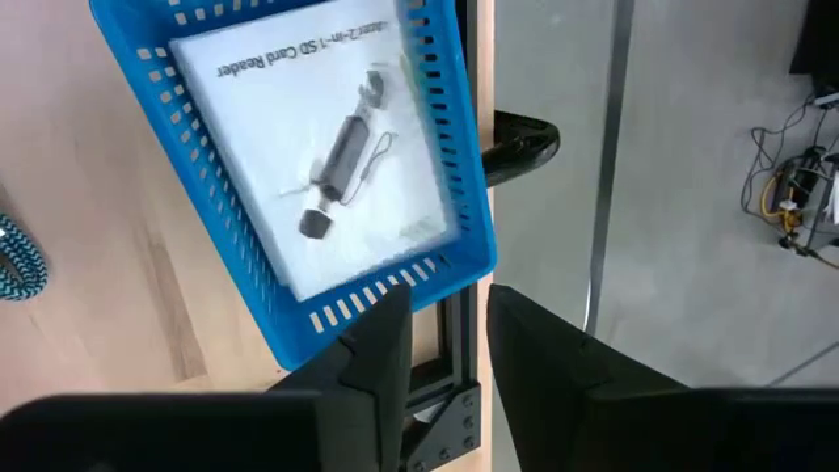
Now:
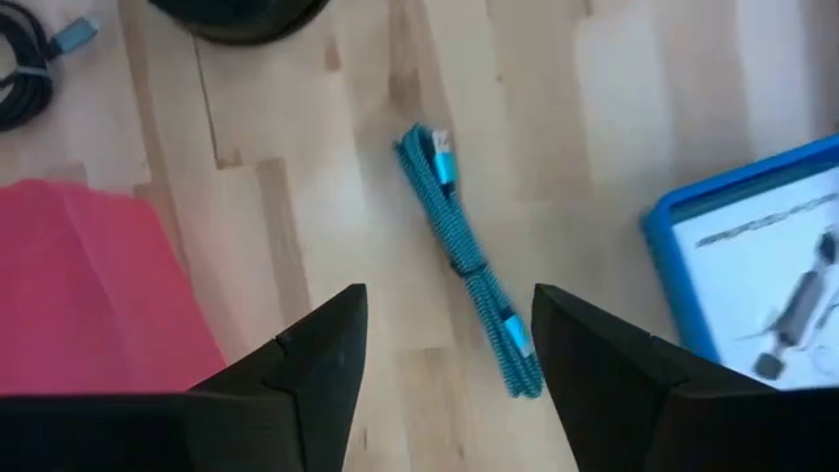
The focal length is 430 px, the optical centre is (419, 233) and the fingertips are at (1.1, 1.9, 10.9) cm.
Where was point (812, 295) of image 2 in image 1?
[356, 143]
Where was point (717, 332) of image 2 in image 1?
[258, 188]
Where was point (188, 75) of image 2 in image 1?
out of view
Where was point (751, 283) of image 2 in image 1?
[288, 125]
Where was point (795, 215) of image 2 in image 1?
[338, 44]
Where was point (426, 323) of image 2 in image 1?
out of view
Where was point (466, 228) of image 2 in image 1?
out of view
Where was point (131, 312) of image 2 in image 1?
out of view
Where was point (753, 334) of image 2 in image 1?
[297, 189]
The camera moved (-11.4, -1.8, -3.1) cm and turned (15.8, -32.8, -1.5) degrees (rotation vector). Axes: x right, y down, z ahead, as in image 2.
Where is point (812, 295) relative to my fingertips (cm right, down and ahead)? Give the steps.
Same point in image 1: (356, 143)
Lens distortion: small
Corrected for the turn = (356, 143) rotated by (-15.8, 32.8, 1.5) degrees = (616, 266)
Disparity in x = 616 - 812 = -196 px
Pixels from centre = 616 - 419 = 197 px
Depth = (focal length * move right - pixels from centre * move ahead) / disparity = (430 * (-11.4) - 197 * (-3.1)) / (-196) = (-4902 - (-610.7)) / (-196) = -4291.3 / (-196) = 21.9 cm
Right of the camera: about 20.3 cm
Down from the camera: about 3.2 cm
From the fingertips = (right, down, depth) - fingertips = (20.3, 3.2, 21.9) - (1.1, 1.9, 10.9) = (19.2, 1.3, 11.0) cm
Between the fingers? no
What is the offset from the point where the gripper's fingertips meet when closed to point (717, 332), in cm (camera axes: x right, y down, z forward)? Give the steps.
Same point in image 1: (258, 188)
Lens distortion: small
Corrected for the turn = (258, 188) rotated by (-15.8, 32.8, 1.5) degrees = (513, 309)
Disparity in x = 513 - 717 = -204 px
Pixels from centre = 513 - 419 = 94 px
Depth = (focal length * move right - pixels from centre * move ahead) / disparity = (430 * (-11.4) - 94 * (-3.1)) / (-204) = (-4902 - (-291.4)) / (-204) = -4610.6 / (-204) = 22.6 cm
Right of the camera: about 15.9 cm
Down from the camera: about 5.3 cm
From the fingertips = (right, down, depth) - fingertips = (15.9, 5.3, 22.6) - (1.1, 1.9, 10.9) = (14.8, 3.4, 11.7) cm
Between the fingers? no
